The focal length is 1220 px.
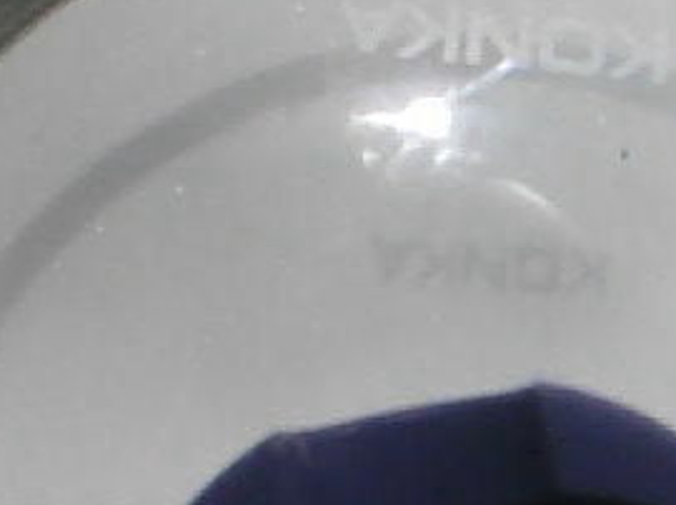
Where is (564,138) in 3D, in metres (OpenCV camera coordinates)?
(0.033, -0.017, 0.179)

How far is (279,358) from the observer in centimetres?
18.6

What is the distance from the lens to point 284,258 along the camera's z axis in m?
0.18

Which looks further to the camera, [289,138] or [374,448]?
[289,138]

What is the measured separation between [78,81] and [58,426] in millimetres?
52

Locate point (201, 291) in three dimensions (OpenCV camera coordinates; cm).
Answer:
(-2.0, 0.6, 18.7)

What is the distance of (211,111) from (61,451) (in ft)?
0.18

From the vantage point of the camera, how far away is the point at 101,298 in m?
0.19

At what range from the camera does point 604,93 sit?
17.8 cm

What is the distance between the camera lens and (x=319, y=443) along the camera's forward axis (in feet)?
0.28

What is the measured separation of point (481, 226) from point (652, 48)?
0.04 metres

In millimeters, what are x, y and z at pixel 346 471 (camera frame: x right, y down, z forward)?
(1, 15, 83)

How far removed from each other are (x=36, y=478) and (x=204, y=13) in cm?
7.4

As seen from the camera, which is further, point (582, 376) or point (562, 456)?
point (582, 376)

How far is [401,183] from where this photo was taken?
183mm

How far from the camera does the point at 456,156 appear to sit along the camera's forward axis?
181 millimetres

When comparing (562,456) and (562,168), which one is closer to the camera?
(562,456)

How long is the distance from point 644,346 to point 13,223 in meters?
0.10

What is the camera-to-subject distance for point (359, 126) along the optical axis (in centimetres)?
18.3

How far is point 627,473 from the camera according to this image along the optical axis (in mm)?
81

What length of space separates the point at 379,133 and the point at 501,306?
0.03m
